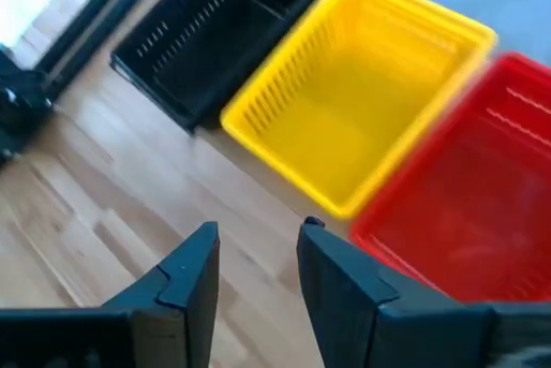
Does reaching the yellow basket seen at [348, 100] mean moving the hand left or right?
right
In order to align with the red basket seen at [478, 186], should the arm translate left or right?
right
how far forward must the claw go to be level with the yellow basket seen at [348, 100]
approx. 9.3 inches
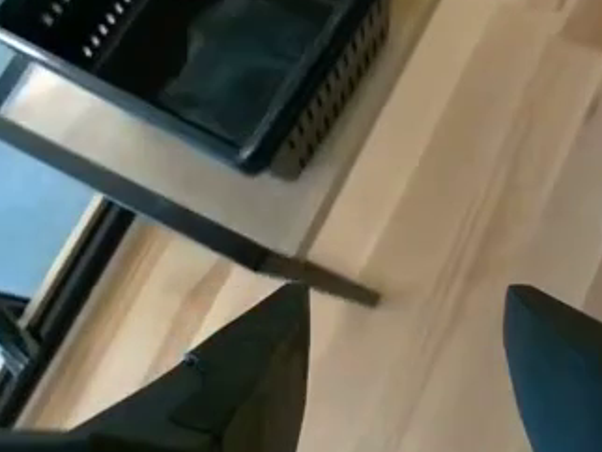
Does reaching the black basket seen at [210, 27] mean moving the hand left or right?
left
how far forward must the claw go to be level with the black basket seen at [210, 27]
approx. 8.3 inches
